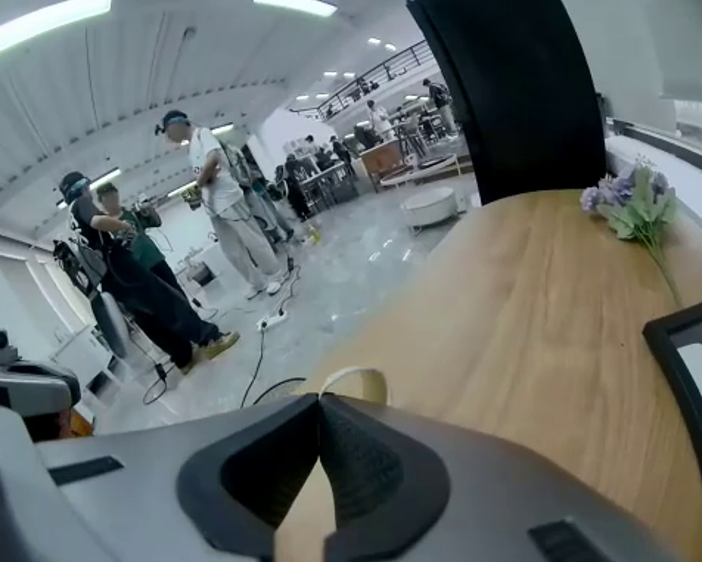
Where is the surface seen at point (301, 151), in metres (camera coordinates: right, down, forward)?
(-1.001, -2.798, 4.351)

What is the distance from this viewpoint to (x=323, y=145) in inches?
172.66

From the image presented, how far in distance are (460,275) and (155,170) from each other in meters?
6.209

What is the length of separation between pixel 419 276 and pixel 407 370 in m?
0.190

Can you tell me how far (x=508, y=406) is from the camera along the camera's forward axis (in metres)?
0.157

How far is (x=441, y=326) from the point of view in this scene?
26.7 centimetres

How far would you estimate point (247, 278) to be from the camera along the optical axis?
1948mm

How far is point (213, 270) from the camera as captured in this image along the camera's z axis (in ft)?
13.131

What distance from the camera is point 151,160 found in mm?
3244

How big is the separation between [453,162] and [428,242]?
61.6 centimetres

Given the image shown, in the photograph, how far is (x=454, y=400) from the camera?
0.602ft

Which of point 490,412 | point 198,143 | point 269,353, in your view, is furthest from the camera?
point 198,143

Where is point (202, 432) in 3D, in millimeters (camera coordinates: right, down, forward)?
(-47, 50, 54)

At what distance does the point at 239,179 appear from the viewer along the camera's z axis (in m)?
1.572

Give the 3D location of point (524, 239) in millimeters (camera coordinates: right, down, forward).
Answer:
(298, -71, 339)

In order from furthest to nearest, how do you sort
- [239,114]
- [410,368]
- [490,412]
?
[239,114]
[410,368]
[490,412]

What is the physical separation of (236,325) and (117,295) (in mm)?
901

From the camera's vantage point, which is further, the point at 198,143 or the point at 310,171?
the point at 310,171

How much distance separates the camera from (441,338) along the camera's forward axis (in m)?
0.252

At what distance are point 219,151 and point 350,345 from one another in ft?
5.609

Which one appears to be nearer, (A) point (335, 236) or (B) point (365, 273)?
(B) point (365, 273)

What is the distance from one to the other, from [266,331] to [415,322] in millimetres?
1282

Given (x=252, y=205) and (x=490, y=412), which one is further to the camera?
(x=252, y=205)
